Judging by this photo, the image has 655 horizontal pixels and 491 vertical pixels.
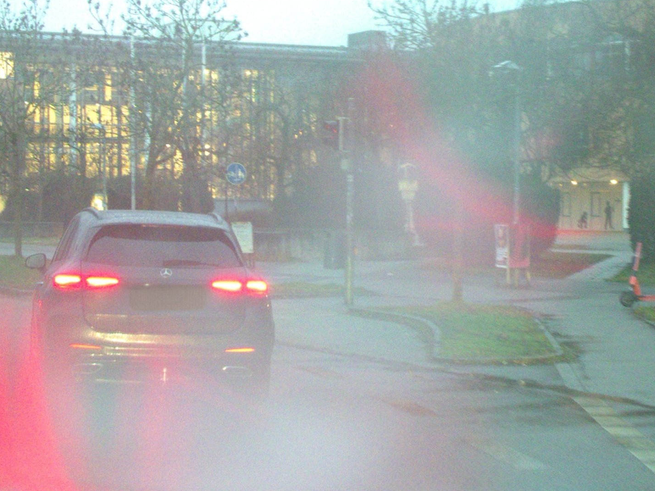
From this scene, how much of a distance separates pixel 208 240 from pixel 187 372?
97 cm

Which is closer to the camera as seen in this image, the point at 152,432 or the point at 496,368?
the point at 152,432

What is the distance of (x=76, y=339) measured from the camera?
448 inches

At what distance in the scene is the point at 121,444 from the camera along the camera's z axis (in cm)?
1138

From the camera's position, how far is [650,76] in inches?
1376

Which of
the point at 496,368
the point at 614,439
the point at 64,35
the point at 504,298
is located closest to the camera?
the point at 614,439

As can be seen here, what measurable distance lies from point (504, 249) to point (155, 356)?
1053 inches

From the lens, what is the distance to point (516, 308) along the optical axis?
24.0 m

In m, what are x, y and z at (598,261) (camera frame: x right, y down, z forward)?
(6.79, 0.40, 39.41)

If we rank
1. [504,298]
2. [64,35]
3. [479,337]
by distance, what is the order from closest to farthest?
[479,337], [504,298], [64,35]

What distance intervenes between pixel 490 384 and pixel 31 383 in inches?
201

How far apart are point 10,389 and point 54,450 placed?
22.9 inches

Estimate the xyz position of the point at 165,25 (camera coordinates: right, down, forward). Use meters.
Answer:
(-3.99, -5.38, 38.60)

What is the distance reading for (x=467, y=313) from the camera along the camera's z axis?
76.1 ft

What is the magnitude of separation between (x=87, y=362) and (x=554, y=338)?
362 inches

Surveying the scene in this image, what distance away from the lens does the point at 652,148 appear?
35.0 m

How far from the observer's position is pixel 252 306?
1158 centimetres

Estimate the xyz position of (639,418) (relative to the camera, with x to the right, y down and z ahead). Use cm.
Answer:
(252, 139, 1269)

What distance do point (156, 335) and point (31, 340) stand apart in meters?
0.90

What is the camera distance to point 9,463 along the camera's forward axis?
11.2 meters

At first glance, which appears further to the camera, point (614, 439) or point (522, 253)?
point (522, 253)

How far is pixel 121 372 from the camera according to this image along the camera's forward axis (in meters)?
11.4

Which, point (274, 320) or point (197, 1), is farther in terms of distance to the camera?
point (197, 1)
